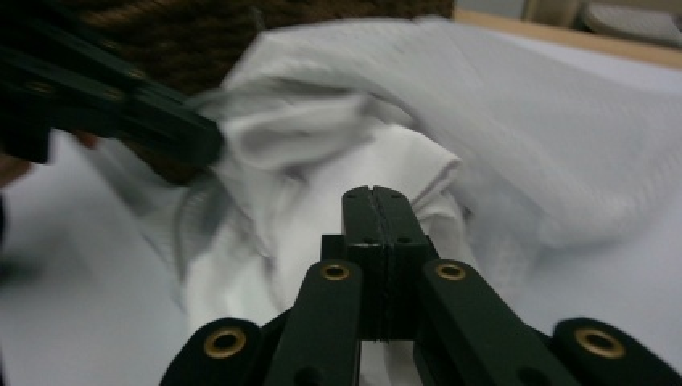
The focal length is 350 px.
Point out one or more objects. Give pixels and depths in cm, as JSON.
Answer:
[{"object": "white cloth", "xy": [386, 160], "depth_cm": 12.0}]

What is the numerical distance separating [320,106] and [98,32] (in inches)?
5.47

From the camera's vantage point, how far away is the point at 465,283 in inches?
2.63

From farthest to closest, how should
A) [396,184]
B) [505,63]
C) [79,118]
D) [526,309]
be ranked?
[505,63] → [526,309] → [79,118] → [396,184]

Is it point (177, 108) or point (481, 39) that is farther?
point (481, 39)

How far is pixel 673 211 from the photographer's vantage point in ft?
0.652

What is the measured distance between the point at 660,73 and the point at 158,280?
1.389 feet

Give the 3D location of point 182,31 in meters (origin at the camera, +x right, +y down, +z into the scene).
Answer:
(-0.094, -0.096, 0.207)

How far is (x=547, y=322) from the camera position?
0.536ft

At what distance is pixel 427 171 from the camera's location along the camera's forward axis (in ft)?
0.365

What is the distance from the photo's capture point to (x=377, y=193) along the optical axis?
0.334ft

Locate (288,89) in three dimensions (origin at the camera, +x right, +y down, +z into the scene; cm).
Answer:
(-1.9, -3.9, 13.1)

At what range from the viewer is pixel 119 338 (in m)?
0.179

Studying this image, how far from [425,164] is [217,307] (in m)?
0.114

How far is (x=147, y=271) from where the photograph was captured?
207mm

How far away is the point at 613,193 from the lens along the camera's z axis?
0.210 meters

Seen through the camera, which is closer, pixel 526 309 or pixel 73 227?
pixel 526 309

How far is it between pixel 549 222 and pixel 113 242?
26.8 cm
